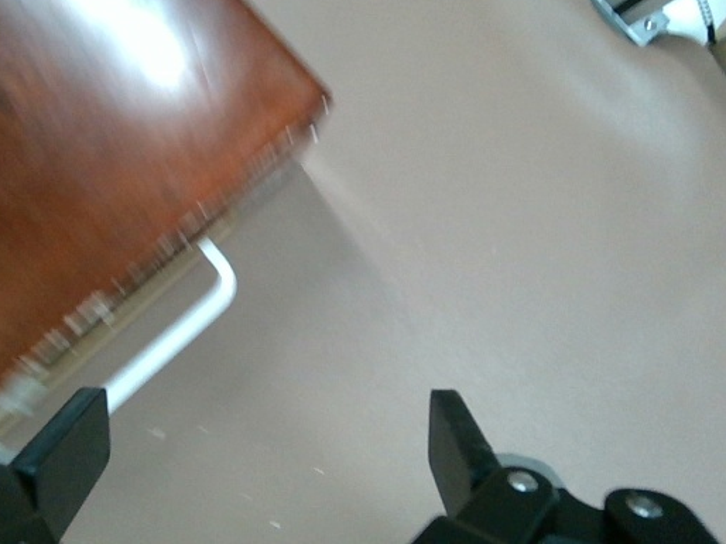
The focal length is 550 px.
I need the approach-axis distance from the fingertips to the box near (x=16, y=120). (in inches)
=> 3.5in
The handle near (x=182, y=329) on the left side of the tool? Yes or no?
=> Yes
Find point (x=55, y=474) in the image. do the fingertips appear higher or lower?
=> Higher
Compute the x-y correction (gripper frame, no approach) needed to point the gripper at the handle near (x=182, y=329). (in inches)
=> 3.5in to the left, 2.3in down
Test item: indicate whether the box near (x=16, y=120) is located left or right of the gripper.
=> Left
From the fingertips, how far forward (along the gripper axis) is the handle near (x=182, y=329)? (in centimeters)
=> 27.9cm
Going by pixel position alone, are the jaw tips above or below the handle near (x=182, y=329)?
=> Below
